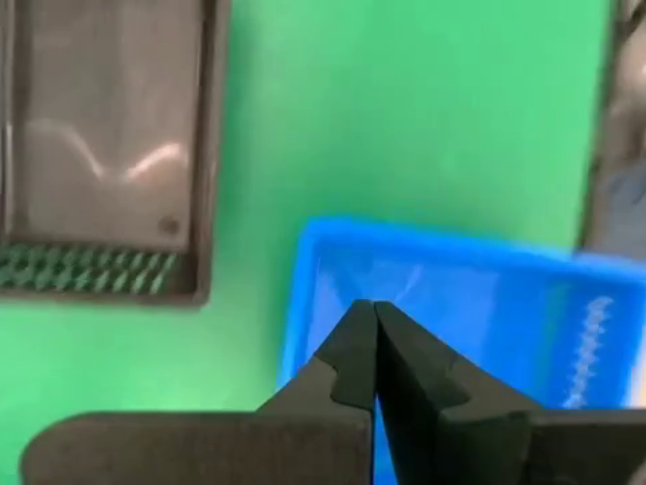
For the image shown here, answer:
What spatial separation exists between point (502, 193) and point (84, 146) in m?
0.21

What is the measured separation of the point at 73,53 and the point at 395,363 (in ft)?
0.67

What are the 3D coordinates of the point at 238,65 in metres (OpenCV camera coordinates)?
(-0.040, -0.085, 0.210)

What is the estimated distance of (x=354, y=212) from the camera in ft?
0.75

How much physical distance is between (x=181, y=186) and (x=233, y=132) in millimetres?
36

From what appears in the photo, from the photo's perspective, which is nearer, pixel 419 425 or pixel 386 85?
pixel 419 425

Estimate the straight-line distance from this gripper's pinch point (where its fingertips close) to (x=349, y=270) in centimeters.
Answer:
12.3

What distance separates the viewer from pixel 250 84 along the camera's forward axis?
21.3cm

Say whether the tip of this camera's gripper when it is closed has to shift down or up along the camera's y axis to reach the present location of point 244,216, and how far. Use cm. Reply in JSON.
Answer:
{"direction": "up", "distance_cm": 3.3}

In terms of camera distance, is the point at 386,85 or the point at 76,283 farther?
the point at 386,85

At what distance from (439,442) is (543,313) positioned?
0.23 metres

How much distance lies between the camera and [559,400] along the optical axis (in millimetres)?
254

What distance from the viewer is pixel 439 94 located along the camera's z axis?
0.23m

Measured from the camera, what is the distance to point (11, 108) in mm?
195

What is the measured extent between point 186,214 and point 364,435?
19.4 centimetres

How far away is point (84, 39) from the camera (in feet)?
0.65

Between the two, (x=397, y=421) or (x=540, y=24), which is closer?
(x=397, y=421)

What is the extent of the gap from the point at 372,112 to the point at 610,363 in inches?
7.48

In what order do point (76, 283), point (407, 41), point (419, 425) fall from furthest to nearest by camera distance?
point (407, 41) > point (76, 283) > point (419, 425)

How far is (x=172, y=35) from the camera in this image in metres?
0.20

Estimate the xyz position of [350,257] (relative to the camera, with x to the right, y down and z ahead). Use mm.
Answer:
(15, 8, 232)

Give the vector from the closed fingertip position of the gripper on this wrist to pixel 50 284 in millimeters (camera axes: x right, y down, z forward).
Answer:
(-117, -4, 59)

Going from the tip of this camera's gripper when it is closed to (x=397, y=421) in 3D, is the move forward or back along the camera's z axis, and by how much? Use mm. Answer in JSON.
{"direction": "back", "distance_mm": 33}

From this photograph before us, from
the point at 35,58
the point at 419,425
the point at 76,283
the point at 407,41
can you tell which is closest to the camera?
the point at 419,425

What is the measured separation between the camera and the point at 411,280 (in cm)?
23.9

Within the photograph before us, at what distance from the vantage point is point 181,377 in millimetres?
226

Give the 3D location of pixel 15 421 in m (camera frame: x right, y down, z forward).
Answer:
(-0.152, 0.088, 0.215)
